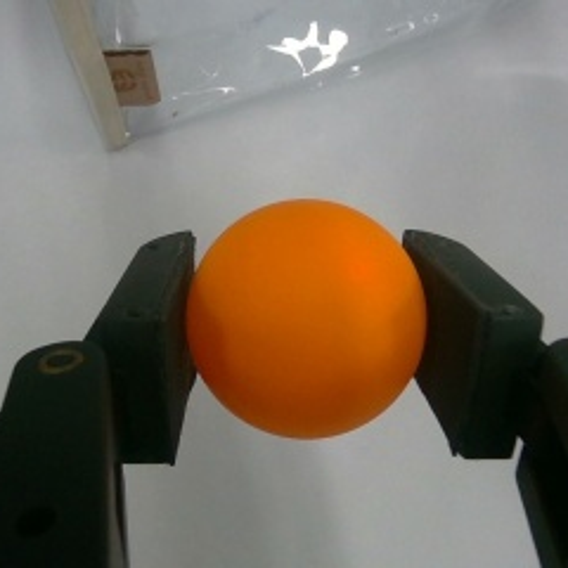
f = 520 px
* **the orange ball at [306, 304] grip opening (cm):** 4
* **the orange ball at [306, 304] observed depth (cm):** 8
